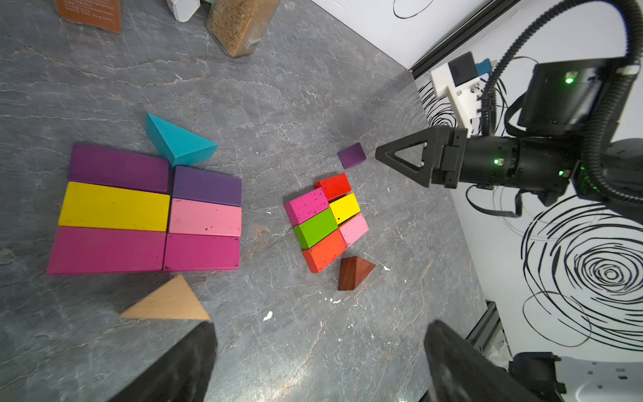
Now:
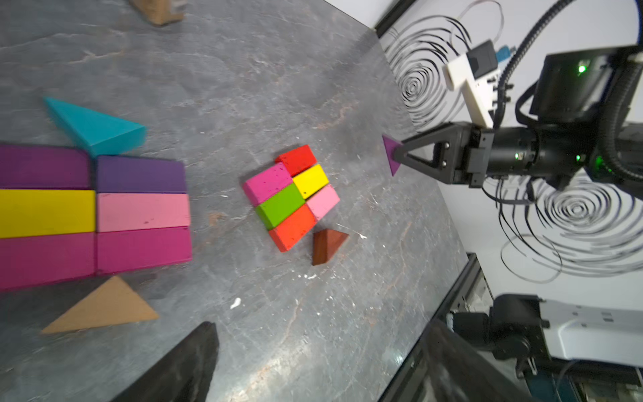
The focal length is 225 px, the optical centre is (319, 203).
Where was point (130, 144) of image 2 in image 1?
[200, 158]
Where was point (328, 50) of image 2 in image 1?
[368, 87]
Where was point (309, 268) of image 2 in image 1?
[335, 293]
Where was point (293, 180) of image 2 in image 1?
[330, 205]
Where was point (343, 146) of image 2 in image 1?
[375, 177]
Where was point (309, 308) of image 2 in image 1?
[331, 333]
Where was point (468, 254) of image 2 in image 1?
[487, 302]
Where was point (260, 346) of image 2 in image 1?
[285, 363]
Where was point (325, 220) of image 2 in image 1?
[353, 247]
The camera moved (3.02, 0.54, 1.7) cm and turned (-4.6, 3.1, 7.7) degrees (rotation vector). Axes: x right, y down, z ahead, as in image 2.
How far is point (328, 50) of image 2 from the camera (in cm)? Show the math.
In image 1: (368, 87)
Lens distortion: small, but non-square pixels can throw off triangulation
Estimated depth ≈ 48.5 cm
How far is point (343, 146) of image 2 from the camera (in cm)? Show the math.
In image 1: (375, 177)
Lens distortion: small
Without the rotation = (375, 177) rotated by (4.6, -3.1, -7.7) degrees = (358, 152)
Disparity in x = 358 − 343 = 15 px
Pixels from centre = 358 − 319 = 39 px
Depth = (focal length × move right − pixels from centre × move ahead) ÷ disparity = (225 × 3.02 − 39 × 1.7) ÷ 15 = (679.5 − 66.3) ÷ 15 = 613.2 ÷ 15 = 40.9 cm
